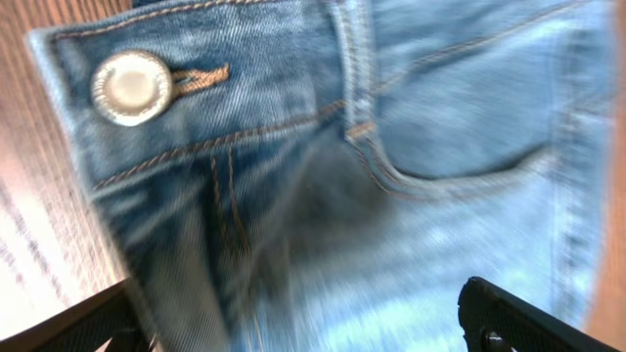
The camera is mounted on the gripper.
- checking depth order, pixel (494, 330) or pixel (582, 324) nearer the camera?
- Pixel (494, 330).
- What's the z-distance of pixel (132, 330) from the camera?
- 3.2 in.
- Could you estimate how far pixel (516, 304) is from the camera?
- 2.9 in.
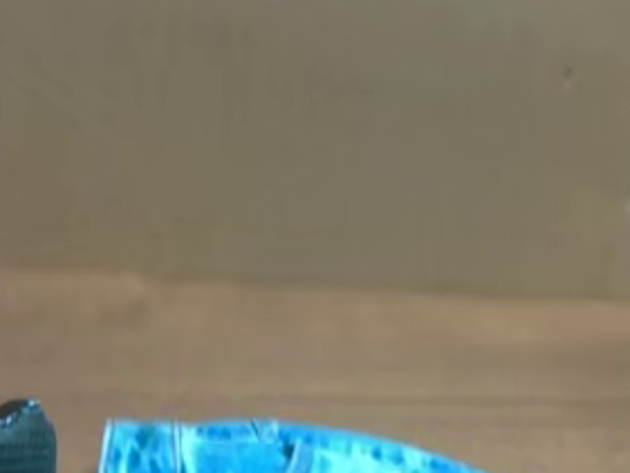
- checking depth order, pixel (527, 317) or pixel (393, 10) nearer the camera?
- Pixel (393, 10).
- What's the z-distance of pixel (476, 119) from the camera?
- 23.8 in.
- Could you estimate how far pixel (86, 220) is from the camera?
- 24.6 in.
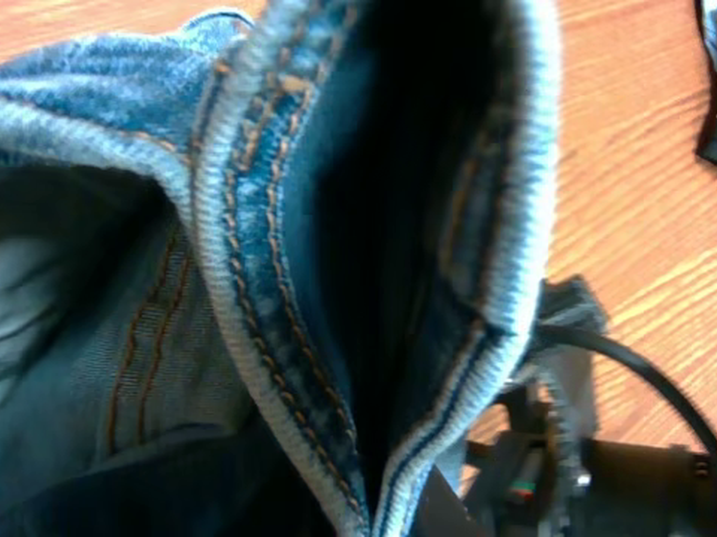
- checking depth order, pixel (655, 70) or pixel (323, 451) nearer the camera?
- Pixel (323, 451).
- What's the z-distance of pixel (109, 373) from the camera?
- 7.8 in.
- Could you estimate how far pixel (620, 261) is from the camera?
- 14.1 in.
